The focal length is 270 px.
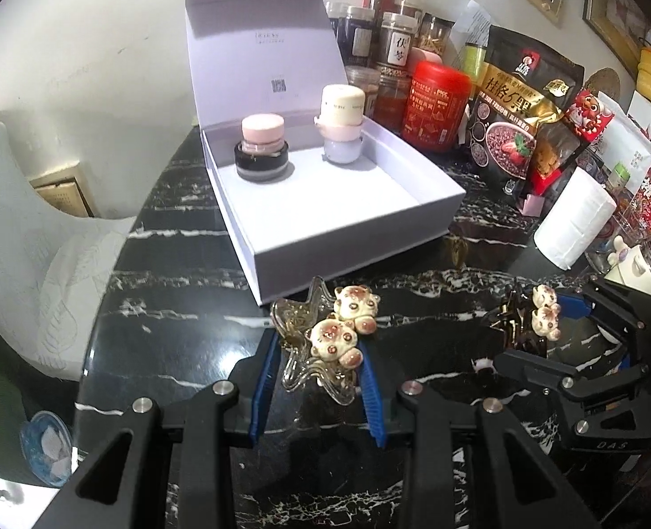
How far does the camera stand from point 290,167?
0.333m

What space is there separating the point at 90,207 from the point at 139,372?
31.83 inches

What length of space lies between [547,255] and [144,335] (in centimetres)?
47.3

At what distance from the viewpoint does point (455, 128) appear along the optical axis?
386 mm

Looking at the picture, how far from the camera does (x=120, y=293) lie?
7.78 inches

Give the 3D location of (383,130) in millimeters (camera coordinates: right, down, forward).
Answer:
(77, -174, 322)

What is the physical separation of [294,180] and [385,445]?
0.299 m

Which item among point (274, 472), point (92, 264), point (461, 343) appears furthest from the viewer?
point (92, 264)

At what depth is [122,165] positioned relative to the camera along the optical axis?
0.550m

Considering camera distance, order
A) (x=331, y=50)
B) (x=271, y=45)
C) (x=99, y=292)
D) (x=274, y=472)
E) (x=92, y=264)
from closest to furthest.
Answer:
(x=274, y=472), (x=271, y=45), (x=331, y=50), (x=99, y=292), (x=92, y=264)

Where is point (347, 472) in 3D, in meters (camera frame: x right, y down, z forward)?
(0.015, 0.134, 0.139)

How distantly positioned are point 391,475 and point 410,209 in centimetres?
20.2

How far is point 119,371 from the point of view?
156 millimetres

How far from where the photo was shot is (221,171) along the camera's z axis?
31.7 cm

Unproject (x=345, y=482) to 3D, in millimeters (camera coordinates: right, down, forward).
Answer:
(14, 139, 134)

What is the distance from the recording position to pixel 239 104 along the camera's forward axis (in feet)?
0.952

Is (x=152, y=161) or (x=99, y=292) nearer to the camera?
(x=99, y=292)

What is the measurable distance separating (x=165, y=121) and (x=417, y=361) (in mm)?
670

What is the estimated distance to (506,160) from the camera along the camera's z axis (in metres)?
0.328

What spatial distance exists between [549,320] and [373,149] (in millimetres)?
309

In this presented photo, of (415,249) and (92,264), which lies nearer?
(415,249)

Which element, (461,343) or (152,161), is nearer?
(461,343)

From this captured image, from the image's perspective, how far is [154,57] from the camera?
36.7cm
